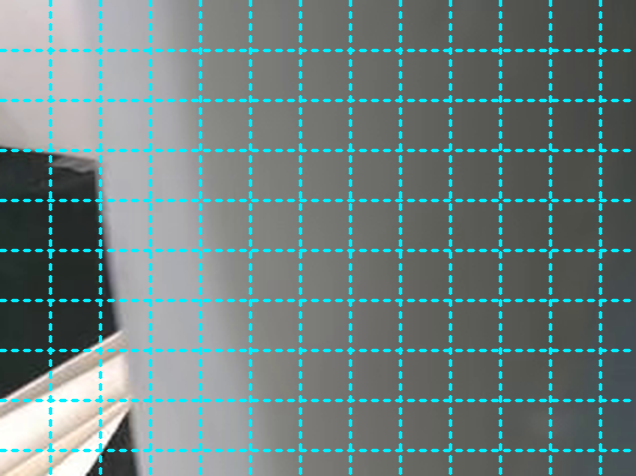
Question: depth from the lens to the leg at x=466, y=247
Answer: 6.0 cm.

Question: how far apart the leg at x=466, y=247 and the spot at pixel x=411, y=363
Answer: 1.0 cm.

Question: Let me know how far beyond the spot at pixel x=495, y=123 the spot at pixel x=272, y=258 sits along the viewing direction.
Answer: 2.3 cm.

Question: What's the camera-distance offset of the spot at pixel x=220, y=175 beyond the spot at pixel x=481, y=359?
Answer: 2.2 cm.

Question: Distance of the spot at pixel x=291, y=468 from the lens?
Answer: 6.7 cm.

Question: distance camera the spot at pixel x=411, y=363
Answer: 6.3 cm.

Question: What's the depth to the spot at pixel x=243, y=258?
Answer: 7.2 cm.

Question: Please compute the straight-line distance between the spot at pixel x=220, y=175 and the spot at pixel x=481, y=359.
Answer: 3.3 cm.

